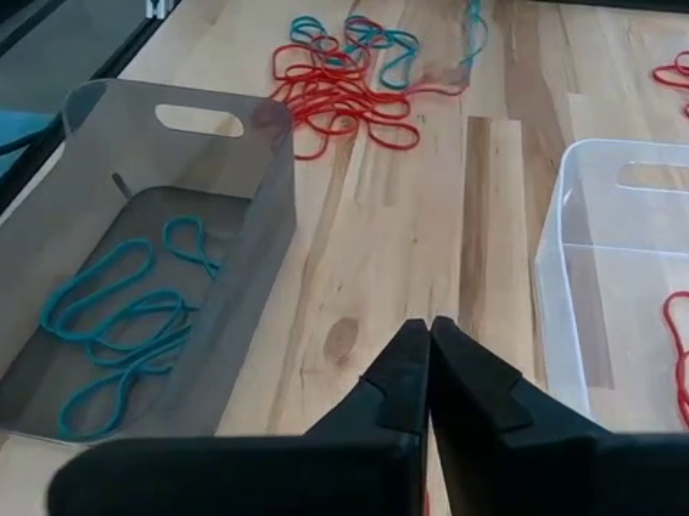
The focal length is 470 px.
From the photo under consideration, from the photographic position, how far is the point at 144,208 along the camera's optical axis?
1.088ft

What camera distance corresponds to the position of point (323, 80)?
41.5cm

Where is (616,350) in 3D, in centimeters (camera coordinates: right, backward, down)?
(15.5, -25.2, 5.3)

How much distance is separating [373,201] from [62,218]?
7.64 inches

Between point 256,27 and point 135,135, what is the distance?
0.765ft

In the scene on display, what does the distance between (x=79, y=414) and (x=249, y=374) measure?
0.279 feet

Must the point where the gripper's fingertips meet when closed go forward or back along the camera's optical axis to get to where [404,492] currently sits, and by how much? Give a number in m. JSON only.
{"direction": "back", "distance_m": 0.073}

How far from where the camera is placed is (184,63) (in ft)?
1.46

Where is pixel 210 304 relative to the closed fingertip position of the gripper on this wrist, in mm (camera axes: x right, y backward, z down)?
(-76, -91, 1)

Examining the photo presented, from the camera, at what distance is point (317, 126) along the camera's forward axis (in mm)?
376

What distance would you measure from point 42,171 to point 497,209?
13.13 inches

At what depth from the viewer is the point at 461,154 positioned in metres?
0.36

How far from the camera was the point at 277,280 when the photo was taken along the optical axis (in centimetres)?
29.4

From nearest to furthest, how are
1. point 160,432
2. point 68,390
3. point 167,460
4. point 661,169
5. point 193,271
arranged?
point 167,460 < point 160,432 < point 68,390 < point 193,271 < point 661,169

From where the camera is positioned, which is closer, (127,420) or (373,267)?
(127,420)

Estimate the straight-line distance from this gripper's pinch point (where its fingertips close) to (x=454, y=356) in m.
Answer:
0.03

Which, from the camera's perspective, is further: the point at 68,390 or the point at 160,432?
the point at 68,390

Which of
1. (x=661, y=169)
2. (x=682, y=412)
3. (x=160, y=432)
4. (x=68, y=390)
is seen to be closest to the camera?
(x=160, y=432)

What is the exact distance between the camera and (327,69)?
42.4 centimetres

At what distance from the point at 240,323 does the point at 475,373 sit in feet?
0.61

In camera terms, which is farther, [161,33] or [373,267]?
[161,33]

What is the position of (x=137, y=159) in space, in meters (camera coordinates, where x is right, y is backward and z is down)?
(-0.137, -0.324, -0.066)

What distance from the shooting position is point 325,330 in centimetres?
27.2

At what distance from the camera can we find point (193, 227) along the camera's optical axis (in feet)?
1.05

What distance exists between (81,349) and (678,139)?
1.481 ft

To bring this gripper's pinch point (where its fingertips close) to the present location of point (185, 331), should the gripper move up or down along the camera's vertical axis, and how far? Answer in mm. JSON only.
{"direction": "down", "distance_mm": 23}

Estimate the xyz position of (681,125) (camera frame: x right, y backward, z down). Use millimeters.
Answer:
(284, -367, -112)
